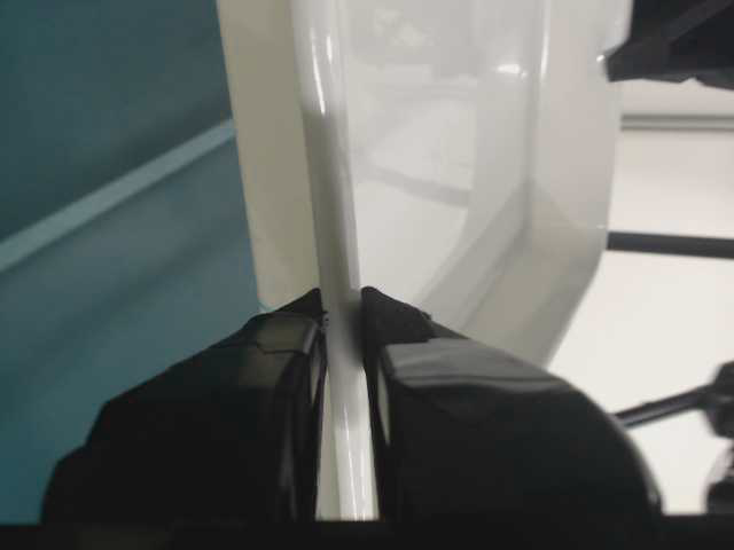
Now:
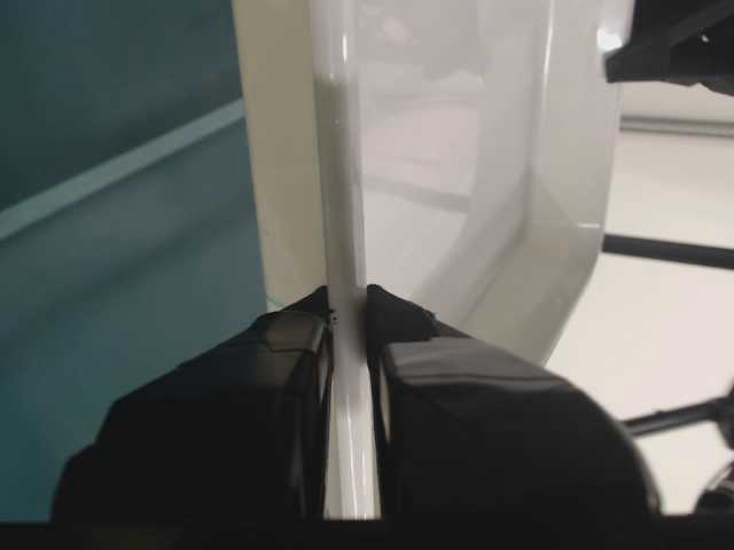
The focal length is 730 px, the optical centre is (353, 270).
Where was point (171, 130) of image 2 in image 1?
[174, 146]
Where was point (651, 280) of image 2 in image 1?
[636, 275]
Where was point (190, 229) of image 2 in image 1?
[198, 245]
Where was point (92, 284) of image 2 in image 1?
[106, 304]
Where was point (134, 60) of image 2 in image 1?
[136, 78]
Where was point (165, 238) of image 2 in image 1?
[174, 255]
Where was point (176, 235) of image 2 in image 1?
[184, 251]
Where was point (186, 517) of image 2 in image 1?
on the gripper
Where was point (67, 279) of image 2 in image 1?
[81, 300]
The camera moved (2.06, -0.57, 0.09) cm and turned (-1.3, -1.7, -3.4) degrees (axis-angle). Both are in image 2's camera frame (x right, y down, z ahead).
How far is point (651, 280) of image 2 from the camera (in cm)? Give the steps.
Same point in image 1: (636, 275)
Lens distortion: small
Corrected for the turn = (636, 275) rotated by (1.3, 1.7, 3.4) degrees = (661, 276)
Parallax in x = 661 - 651 = 10 px
Pixels from centre = 661 - 353 = 308 px
Depth = (focal length * move right - pixels from centre * move ahead) / parallax = (730 * 2.06 - 308 * 0.09) / 10 = (1503.8 - 27.72) / 10 = 1476.08 / 10 = 147.6 cm
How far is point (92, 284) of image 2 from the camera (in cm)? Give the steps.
Same point in image 1: (106, 304)
Lens distortion: small
Corrected for the turn = (106, 304) rotated by (1.3, 1.7, 3.4) degrees = (129, 273)
Parallax in x = 129 - 92 = 37 px
Pixels from centre = 129 - 353 = -224 px
Depth = (focal length * move right - pixels from centre * move ahead) / parallax = (730 * 2.06 - (-224) * 0.09) / 37 = (1503.8 - (-20.16)) / 37 = 1523.96 / 37 = 41.2 cm
